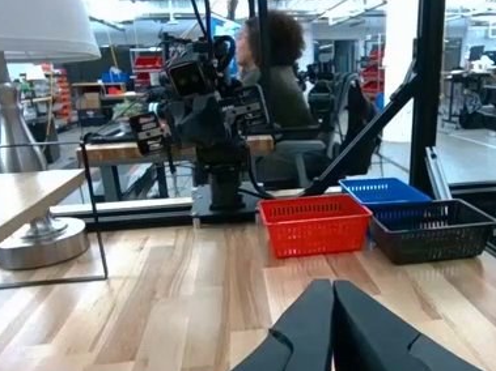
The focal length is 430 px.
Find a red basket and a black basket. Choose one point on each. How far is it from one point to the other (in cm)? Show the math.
Red basket: pixel (316, 225), depth ≈ 59.4 cm
Black basket: pixel (437, 230), depth ≈ 55.7 cm
Difference in the image plane ≈ 15.9 cm
Depth difference = 59.4 − 55.7 = 3.7 cm
Distance = √(difference in the image plane² + depth difference²) = √(15.9² + 3.7²) = 16.3 cm
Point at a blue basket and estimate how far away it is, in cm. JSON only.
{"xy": [382, 190], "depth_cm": 78.5}
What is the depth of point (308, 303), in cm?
8.7
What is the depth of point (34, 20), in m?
0.496
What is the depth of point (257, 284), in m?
0.534
